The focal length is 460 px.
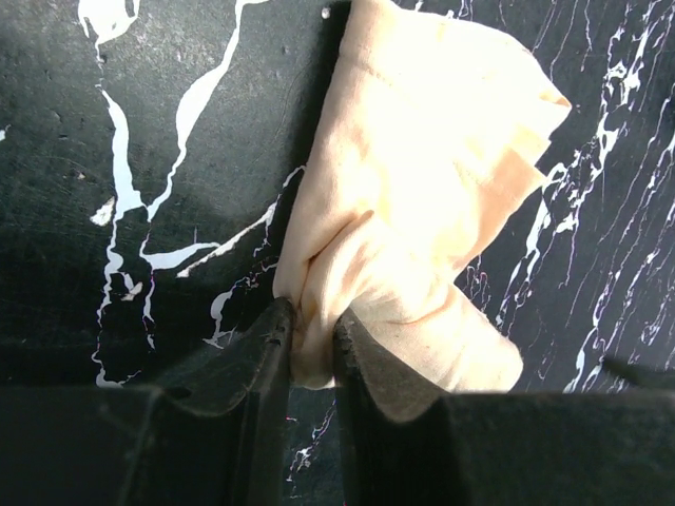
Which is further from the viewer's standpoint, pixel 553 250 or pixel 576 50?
pixel 553 250

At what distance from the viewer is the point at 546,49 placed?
0.202 m

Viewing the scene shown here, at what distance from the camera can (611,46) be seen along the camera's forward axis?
0.234m

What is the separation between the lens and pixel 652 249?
0.372 m

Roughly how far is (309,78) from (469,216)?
0.263 feet

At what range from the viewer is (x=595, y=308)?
0.339 m

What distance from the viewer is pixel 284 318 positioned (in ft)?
0.415

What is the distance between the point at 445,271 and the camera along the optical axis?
174 mm

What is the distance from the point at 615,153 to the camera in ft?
0.904

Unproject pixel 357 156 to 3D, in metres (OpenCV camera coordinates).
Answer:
(0.006, -0.030, 0.141)

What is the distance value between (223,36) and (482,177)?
106mm

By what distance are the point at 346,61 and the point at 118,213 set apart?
0.079 m

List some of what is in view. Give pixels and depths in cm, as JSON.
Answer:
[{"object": "beige underwear", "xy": [417, 158], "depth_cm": 15.5}]

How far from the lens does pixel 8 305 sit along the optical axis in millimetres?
105

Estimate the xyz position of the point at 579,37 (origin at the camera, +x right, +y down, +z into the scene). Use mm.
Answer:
(112, -100, 215)

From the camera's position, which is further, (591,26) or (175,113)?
(591,26)

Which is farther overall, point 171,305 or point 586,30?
point 586,30

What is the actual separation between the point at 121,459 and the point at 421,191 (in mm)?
138
